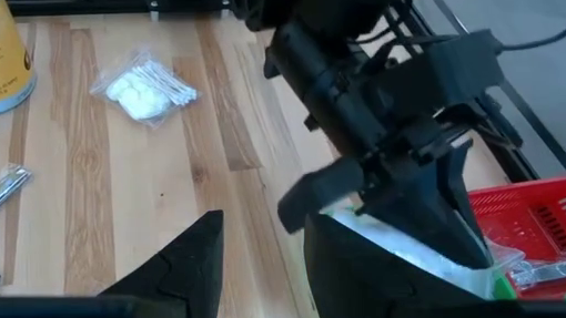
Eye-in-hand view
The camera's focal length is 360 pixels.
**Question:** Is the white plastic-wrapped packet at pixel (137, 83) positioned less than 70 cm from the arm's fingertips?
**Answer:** yes

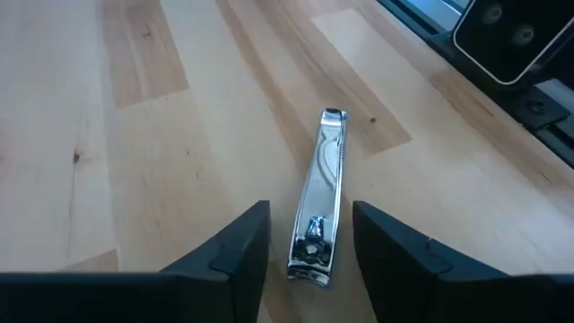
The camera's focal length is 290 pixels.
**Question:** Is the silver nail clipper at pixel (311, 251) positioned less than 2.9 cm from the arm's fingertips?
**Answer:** yes

